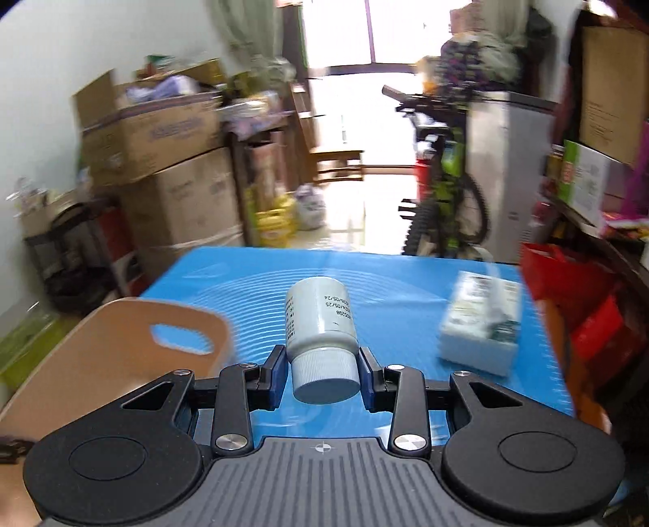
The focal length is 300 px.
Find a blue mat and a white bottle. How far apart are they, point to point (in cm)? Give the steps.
Blue mat: at (406, 292), depth ≈ 45.6 cm
White bottle: at (321, 320), depth ≈ 12.4 cm
Difference in the image plane ≈ 12.6 cm
Depth difference = 45.6 - 12.4 = 33.2 cm
Straight-line distance = √(difference in the image plane² + depth difference²) = √(12.6² + 33.2²) = 35.5 cm
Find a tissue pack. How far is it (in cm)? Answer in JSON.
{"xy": [481, 324], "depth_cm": 29.9}
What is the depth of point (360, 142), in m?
2.824
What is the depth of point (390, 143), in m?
2.795
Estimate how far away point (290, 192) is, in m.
1.803
